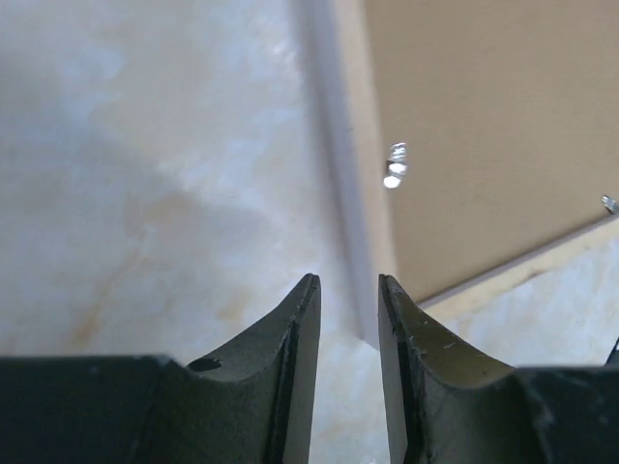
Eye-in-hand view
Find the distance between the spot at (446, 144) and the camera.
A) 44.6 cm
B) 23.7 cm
B
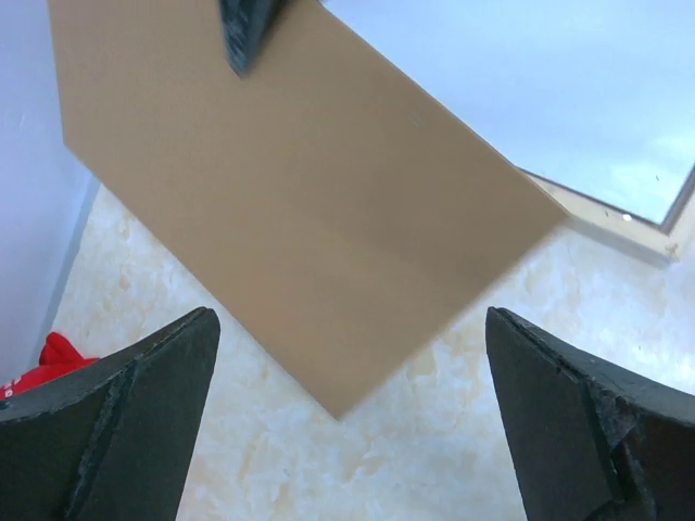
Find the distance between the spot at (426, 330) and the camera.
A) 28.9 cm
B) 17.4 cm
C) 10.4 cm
A
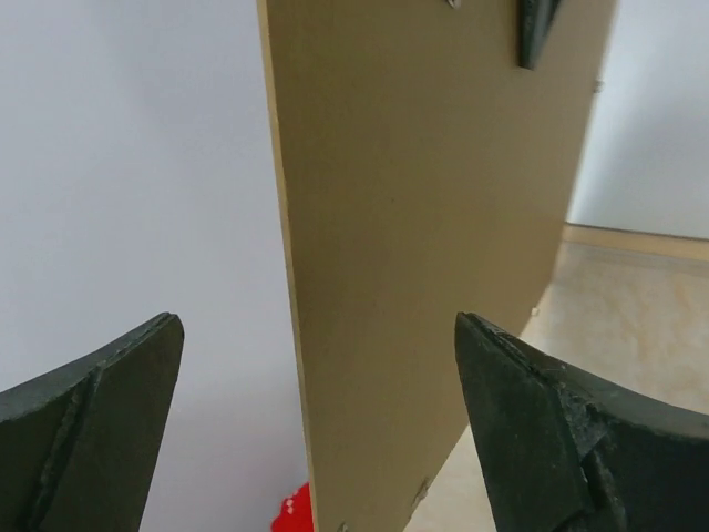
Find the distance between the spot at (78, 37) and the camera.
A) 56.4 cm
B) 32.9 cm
A
